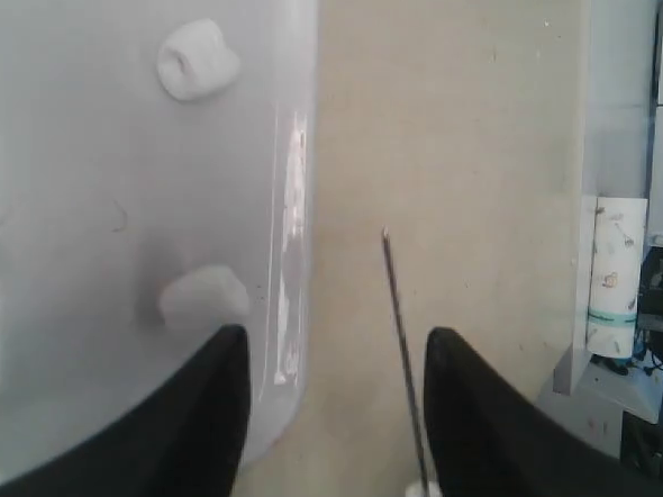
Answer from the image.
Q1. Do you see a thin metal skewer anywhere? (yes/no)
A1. Yes.

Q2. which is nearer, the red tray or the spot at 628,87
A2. This photo doesn't show any red tray.

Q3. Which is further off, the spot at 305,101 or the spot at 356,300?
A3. The spot at 356,300 is farther.

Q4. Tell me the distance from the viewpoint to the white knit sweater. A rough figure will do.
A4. I don't see the white knit sweater anywhere in the frame.

